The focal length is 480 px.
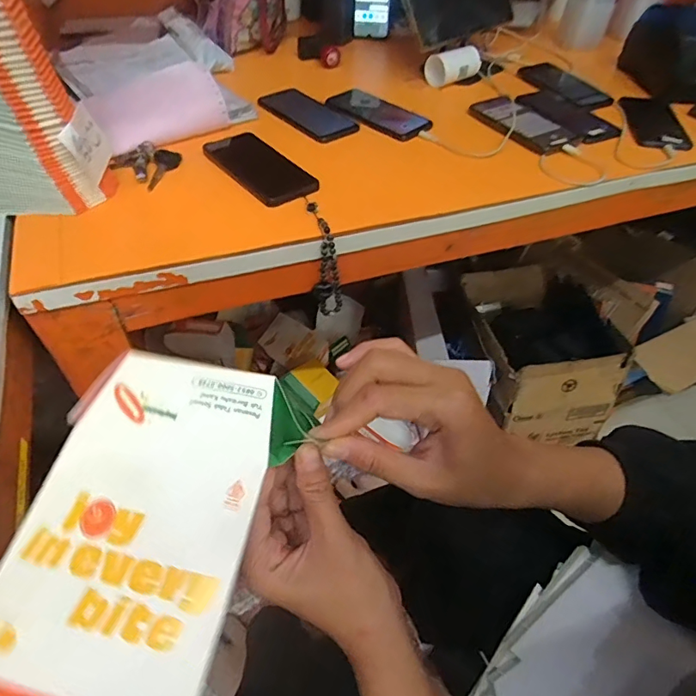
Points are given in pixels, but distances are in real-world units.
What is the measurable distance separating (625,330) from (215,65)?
104.2 cm

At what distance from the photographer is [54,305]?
475 millimetres

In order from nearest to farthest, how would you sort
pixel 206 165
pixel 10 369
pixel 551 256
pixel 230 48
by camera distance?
pixel 10 369 < pixel 206 165 < pixel 230 48 < pixel 551 256

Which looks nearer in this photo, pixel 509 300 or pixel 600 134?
pixel 600 134

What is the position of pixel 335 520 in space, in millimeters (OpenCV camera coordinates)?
(-6, 89, 249)

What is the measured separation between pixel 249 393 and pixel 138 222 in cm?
40.1

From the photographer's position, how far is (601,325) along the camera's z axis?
3.425ft

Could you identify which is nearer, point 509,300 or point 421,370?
point 421,370

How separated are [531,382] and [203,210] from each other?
742 millimetres

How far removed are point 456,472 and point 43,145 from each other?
1.656ft

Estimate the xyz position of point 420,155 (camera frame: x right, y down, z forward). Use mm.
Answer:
(103, -272, 682)

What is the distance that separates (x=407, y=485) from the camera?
25.1cm

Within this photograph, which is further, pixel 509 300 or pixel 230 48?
pixel 509 300

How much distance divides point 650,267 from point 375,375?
1.294m

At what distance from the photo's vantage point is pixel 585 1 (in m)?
0.965

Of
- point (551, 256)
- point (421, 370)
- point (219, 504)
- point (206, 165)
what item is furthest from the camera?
point (551, 256)

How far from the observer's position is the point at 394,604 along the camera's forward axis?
25.4 cm

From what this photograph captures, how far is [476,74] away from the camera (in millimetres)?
843

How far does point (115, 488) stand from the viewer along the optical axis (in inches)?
9.09

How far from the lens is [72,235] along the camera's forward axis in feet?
1.717

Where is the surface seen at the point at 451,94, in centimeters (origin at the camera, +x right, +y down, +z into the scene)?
(17.7, -43.3, 82.5)

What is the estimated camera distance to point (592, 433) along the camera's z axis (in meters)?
1.114

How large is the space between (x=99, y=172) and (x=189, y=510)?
46.4 centimetres
